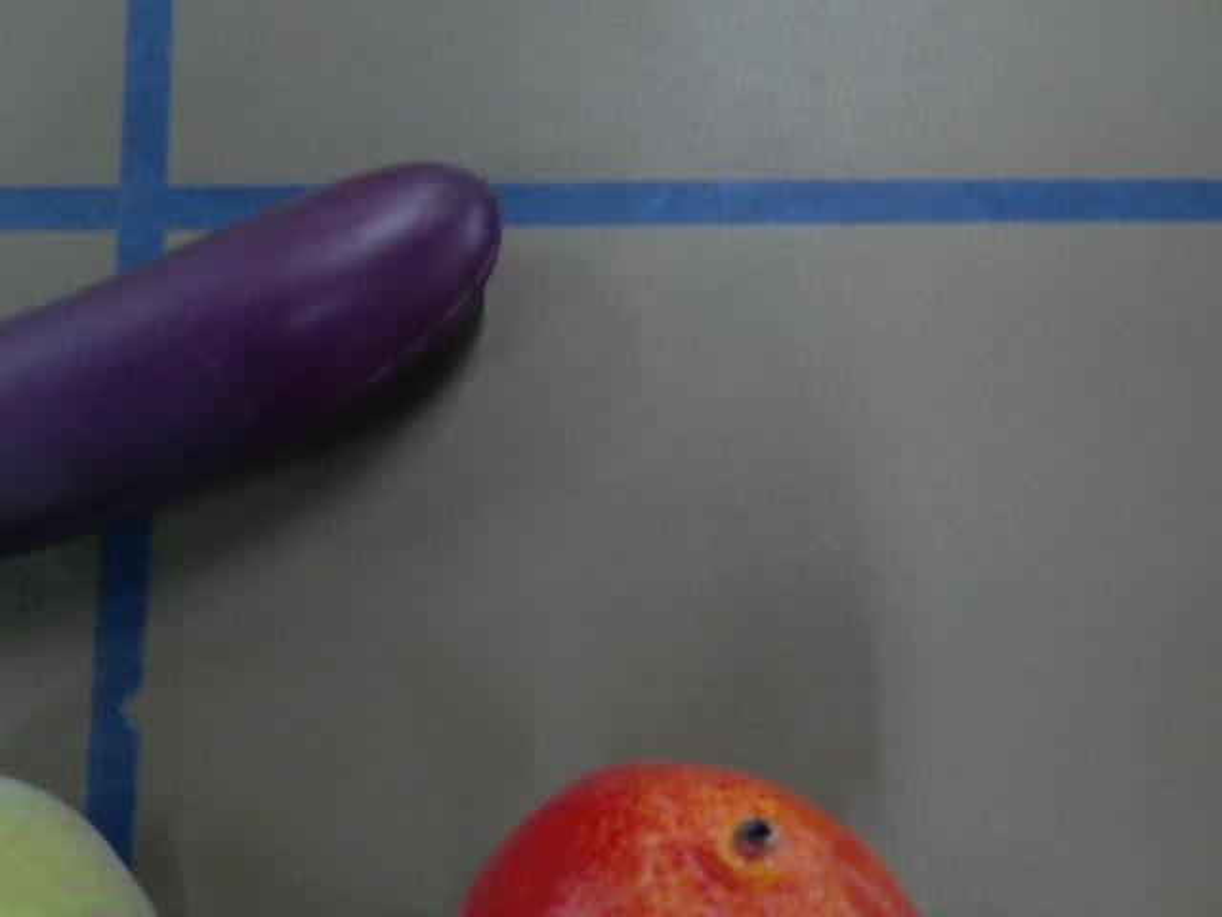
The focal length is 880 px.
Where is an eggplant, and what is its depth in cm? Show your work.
Pixel: (163, 377)
Opposite edges: (192, 242), (278, 449)
Span in pixels = √((278 - 192)² + (449 - 242)²) = 224 px
Physical span ≈ 4.0 cm
Distance from the camera = focal length · physical span / span in pixels = 880 · 4.0 / 224 = 15.7 cm
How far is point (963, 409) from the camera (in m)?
0.189
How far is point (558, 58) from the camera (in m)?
0.195
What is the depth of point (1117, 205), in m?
0.195
